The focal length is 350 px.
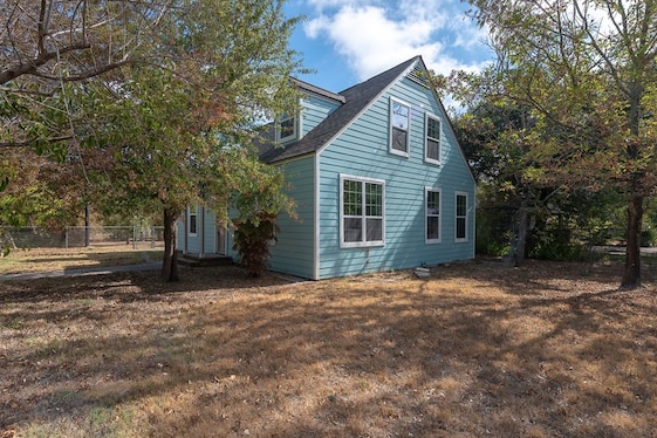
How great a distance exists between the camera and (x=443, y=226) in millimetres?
12348

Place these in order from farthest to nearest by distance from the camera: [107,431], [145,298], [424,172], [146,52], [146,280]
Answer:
[424,172] > [146,280] > [145,298] > [146,52] > [107,431]

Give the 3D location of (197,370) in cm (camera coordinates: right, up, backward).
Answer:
(-137, -158, -361)

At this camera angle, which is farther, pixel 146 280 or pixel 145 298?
pixel 146 280

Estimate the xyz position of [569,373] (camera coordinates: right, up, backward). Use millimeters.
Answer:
(2524, -1609, -3671)

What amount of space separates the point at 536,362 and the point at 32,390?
517cm

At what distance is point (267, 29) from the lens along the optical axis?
7718 mm

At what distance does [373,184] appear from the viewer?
33.2ft

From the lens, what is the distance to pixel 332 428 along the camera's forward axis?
265 centimetres

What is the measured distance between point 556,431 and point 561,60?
669cm

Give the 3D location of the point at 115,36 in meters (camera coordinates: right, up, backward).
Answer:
(-2.61, 2.23, -4.18)

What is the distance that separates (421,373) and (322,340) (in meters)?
1.38

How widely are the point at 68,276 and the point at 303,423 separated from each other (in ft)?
31.2

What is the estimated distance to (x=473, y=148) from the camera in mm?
15069

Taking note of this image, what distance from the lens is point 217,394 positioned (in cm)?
314

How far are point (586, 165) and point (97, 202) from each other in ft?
31.3

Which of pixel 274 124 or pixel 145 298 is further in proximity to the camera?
pixel 274 124

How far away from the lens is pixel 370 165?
9.96m

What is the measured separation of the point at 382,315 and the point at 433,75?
4991 mm

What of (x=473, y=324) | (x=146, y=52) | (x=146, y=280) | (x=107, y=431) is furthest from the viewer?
(x=146, y=280)

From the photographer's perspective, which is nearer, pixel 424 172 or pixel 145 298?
pixel 145 298

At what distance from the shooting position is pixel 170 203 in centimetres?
693

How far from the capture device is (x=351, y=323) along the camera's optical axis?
526 centimetres
